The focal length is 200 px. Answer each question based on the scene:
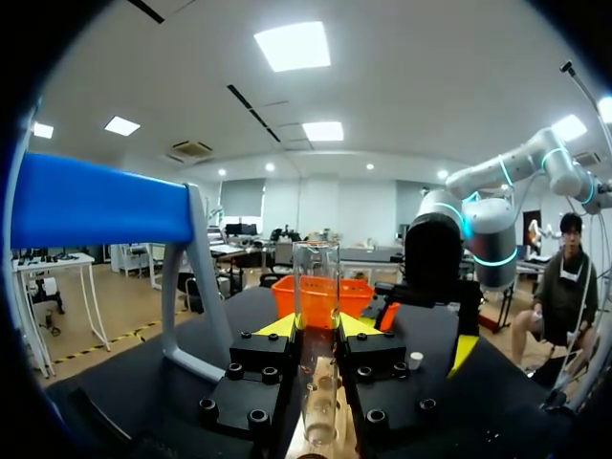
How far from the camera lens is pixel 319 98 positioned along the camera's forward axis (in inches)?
82.07

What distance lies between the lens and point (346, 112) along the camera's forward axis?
2.363 m

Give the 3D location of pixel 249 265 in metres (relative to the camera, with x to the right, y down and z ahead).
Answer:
(-1.570, 0.601, 4.547)

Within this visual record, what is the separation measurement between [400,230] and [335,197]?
1918 mm

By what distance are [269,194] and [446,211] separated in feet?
17.669

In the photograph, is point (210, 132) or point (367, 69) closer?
point (367, 69)

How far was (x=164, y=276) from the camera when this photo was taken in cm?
21.8

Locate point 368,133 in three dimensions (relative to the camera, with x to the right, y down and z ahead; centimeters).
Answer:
(84.8, -172.8, 291.0)

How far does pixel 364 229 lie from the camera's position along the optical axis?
201.19 inches

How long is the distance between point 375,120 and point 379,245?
10.765 ft

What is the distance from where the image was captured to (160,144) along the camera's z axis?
275.6 centimetres

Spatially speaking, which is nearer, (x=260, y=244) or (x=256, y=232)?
(x=260, y=244)

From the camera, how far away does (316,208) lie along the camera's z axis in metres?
5.226

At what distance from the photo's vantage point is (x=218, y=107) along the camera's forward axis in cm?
208.4

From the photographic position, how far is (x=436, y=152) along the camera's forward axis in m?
3.143

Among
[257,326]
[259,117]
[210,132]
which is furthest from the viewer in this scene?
[210,132]

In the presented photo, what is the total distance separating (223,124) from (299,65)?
5.684ft

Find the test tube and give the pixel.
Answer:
[316,277]
